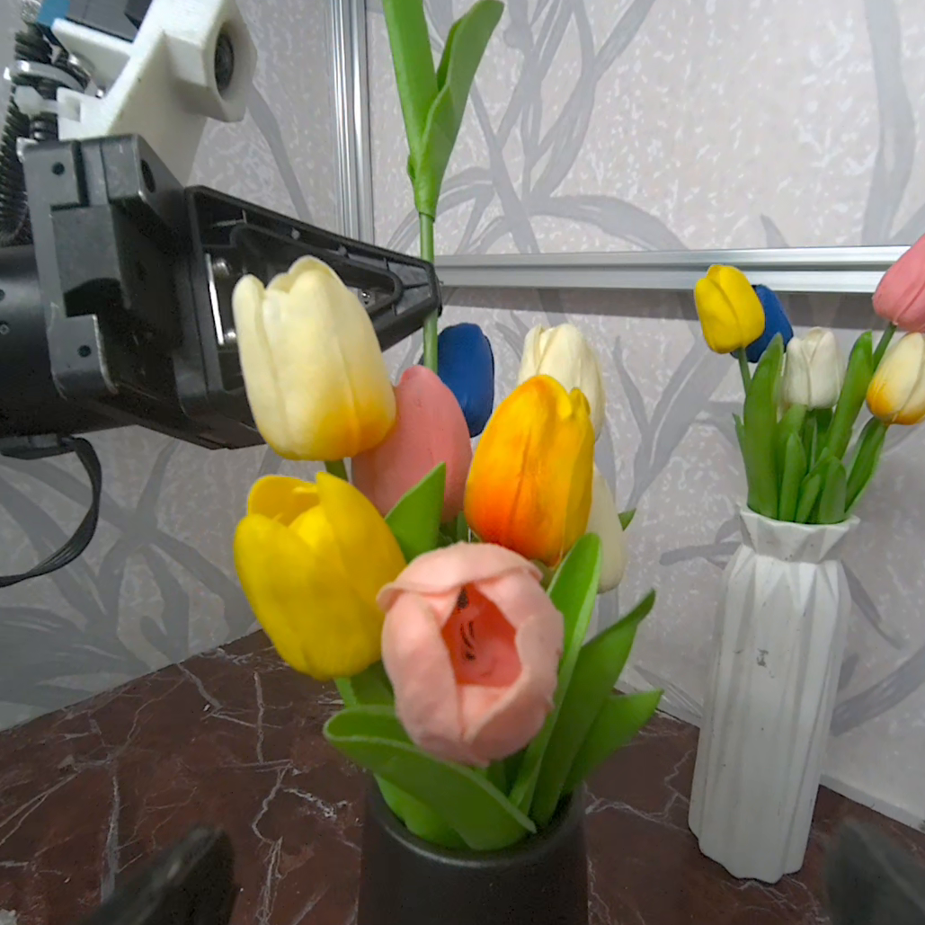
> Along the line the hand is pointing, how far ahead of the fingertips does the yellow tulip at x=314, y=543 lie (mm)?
around 43 mm
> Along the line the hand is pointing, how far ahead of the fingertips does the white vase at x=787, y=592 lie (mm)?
around 242 mm
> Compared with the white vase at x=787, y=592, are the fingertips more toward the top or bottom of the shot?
bottom
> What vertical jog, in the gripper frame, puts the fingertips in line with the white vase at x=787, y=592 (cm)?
down: 12.2 cm
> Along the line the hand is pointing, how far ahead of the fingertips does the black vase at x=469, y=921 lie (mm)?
around 42 mm
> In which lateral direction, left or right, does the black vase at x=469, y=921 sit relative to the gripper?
left
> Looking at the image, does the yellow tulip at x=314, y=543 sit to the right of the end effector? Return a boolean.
false
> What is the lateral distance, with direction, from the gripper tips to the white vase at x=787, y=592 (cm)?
right: 16.4 cm
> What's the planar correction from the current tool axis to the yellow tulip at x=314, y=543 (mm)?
left: 40 mm / up: 27 mm
